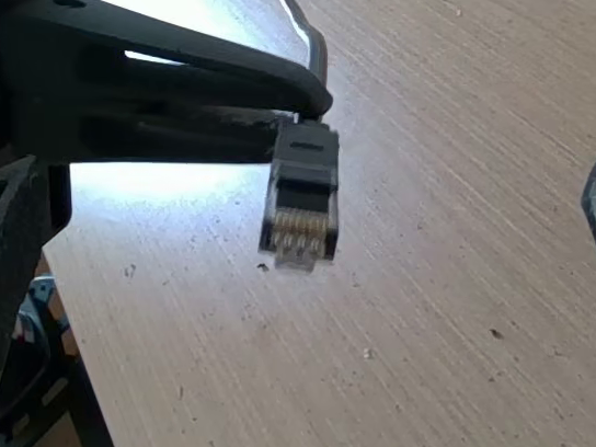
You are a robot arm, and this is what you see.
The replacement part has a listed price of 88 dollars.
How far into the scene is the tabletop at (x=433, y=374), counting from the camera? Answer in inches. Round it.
13 inches
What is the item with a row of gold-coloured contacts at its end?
An Ethernet cable connector.
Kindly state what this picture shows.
The picture shows a black gripper holding a network cable by its plug above a light brown, wood-grained surface.
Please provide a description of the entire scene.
A black gripper reaches in from the upper left and holds a cable that ends in a dark plug with gold-coloured contacts. Beneath it is a light brown, wood-grained surface with small specks scattered over it and a bright patch of reflected light. Dark objects are partly visible at the lower left and at the right edge.
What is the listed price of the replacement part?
88 dollars.
